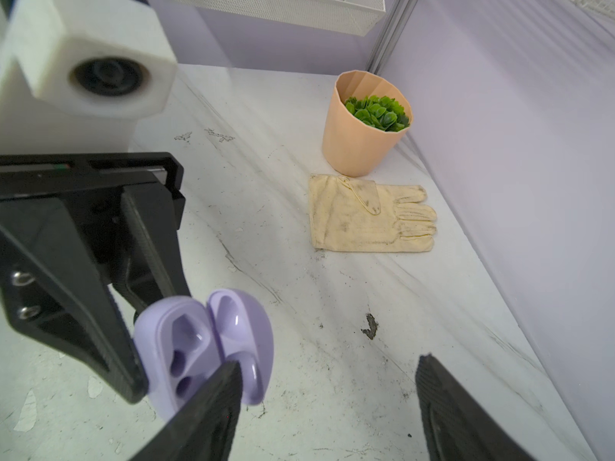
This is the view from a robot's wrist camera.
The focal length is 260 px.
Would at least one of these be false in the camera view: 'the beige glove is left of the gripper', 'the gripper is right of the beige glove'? Yes.
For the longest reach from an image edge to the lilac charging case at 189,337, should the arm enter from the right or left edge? Right.
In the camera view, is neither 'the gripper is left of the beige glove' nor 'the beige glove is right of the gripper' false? Yes.
